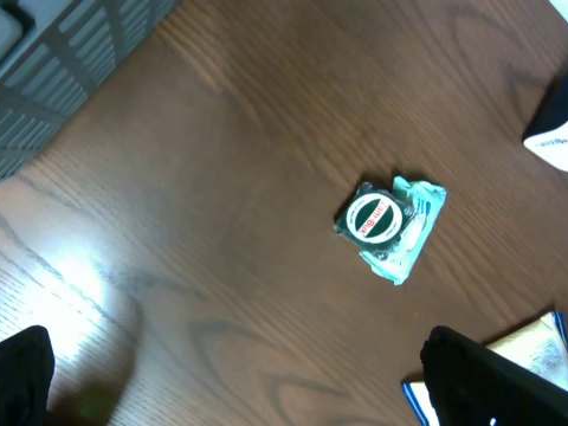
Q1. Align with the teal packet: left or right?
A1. right

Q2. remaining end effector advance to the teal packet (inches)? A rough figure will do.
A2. 12

